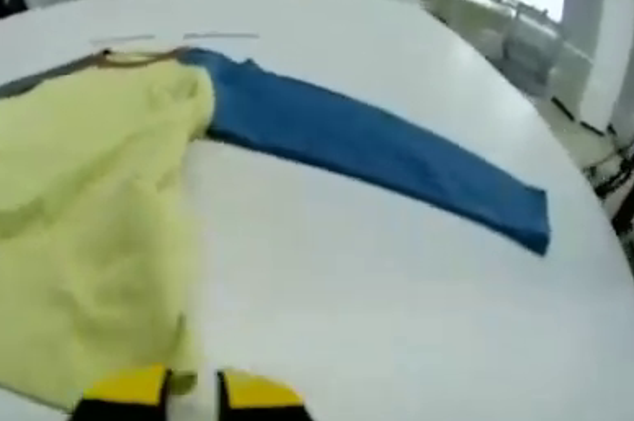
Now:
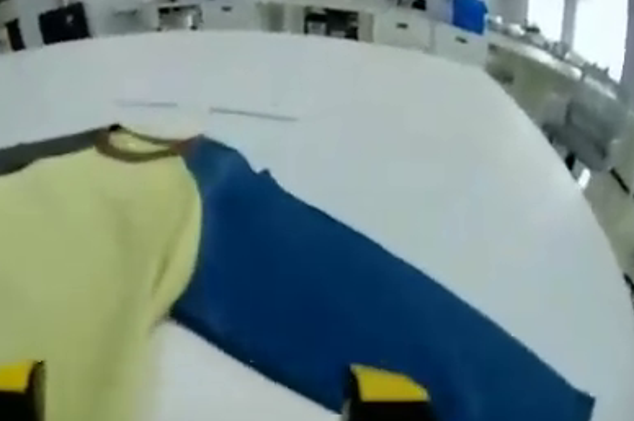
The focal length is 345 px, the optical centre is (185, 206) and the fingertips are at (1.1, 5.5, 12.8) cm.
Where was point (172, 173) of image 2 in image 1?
[173, 68]
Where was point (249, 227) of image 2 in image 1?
[248, 89]
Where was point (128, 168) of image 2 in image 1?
[132, 71]
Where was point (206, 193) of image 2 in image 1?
[207, 74]
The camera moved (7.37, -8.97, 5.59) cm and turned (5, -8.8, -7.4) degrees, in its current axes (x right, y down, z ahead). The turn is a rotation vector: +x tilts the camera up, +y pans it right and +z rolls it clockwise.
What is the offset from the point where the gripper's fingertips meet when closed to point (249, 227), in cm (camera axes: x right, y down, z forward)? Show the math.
Same point in image 1: (248, 89)
Lens distortion: too large to triangulate
Depth by eye ≈ 25.1 cm
Right of the camera = (x - centre x) · depth / focal length = (249 - 185) · 25.1 / 345 = 4.7 cm
Down from the camera = (y - centre y) · depth / focal length = (227 - 206) · 25.1 / 345 = 1.5 cm
Offset = (right, down, depth) - fingertips = (4.7, 1.5, 25.1) - (1.1, 5.5, 12.8) = (3.6, -4.0, 12.3) cm
If I closed now, would that point be between the fingertips? no
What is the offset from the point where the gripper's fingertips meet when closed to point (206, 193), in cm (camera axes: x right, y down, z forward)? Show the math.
Same point in image 1: (207, 74)
Lens distortion: too large to triangulate
Depth by eye ≈ 28.2 cm
Right of the camera = (x - centre x) · depth / focal length = (206 - 185) · 28.2 / 345 = 1.7 cm
Down from the camera = (y - centre y) · depth / focal length = (193 - 206) · 28.2 / 345 = -1.1 cm
Offset = (right, down, depth) - fingertips = (1.7, -1.1, 28.2) - (1.1, 5.5, 12.8) = (0.6, -6.6, 15.4) cm
If I closed now, would that point be between the fingertips? no
